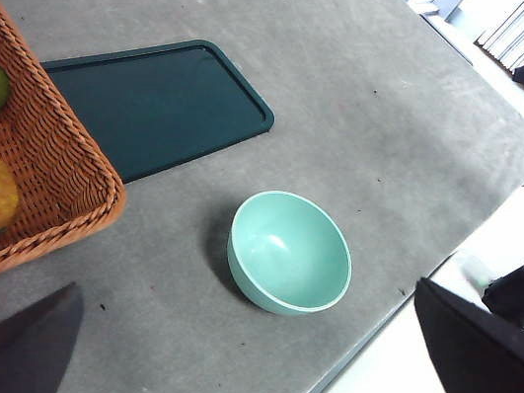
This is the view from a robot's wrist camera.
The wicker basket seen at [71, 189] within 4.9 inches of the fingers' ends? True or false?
false
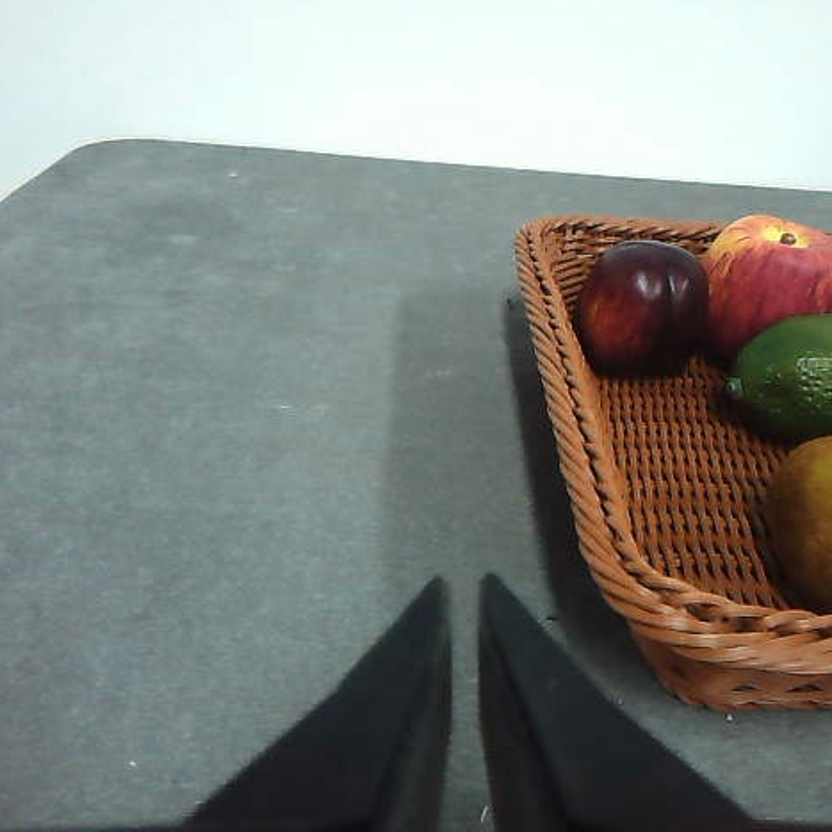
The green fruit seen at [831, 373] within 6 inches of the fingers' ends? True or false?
false
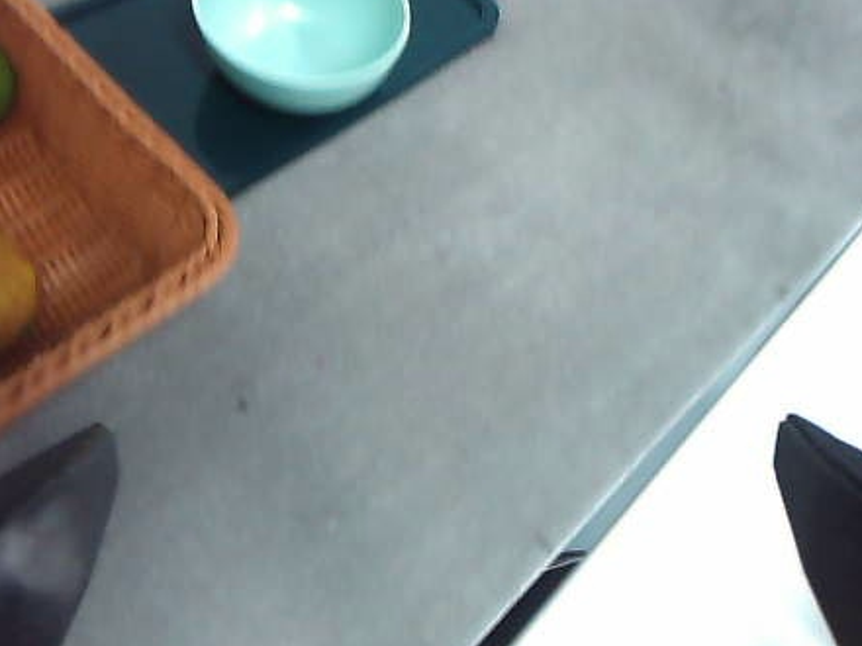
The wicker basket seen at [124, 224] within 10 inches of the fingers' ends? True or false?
false
